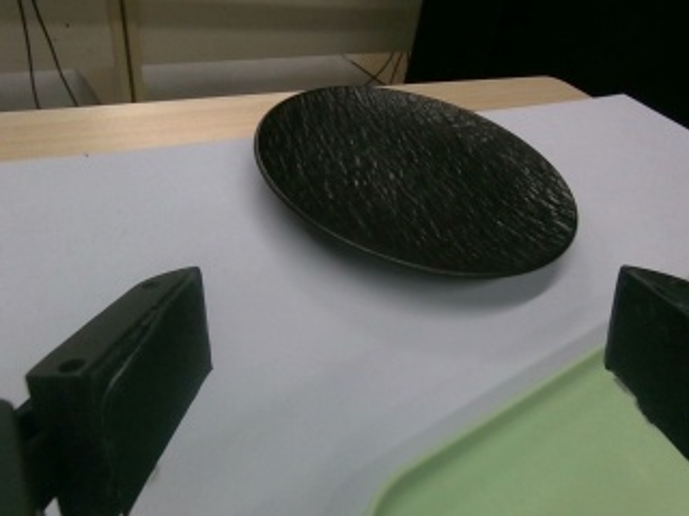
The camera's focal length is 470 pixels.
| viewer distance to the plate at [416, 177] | 31 cm |
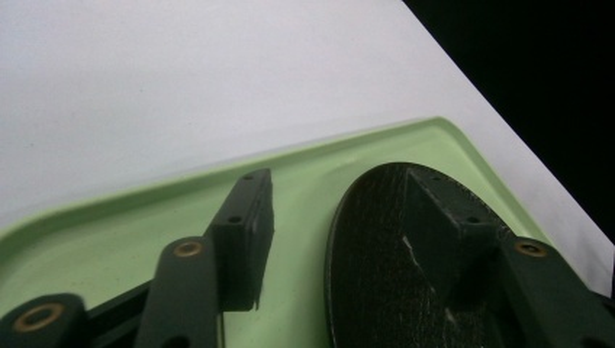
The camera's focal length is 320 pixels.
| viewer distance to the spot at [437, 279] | 8 cm |
